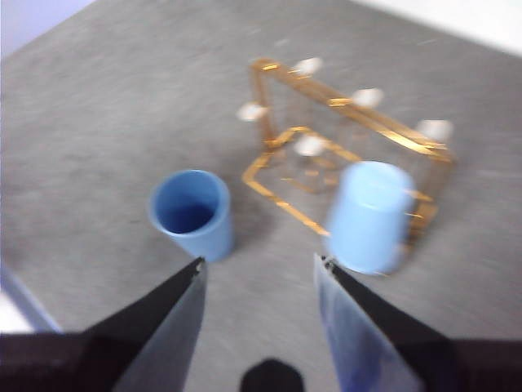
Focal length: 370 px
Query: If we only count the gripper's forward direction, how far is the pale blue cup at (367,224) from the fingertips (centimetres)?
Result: approximately 20.5 centimeters
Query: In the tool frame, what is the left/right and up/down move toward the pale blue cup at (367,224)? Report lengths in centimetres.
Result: 9.3 centimeters right, 7.8 centimeters down
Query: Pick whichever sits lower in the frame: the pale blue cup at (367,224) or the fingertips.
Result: the fingertips
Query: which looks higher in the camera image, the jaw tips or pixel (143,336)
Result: the jaw tips
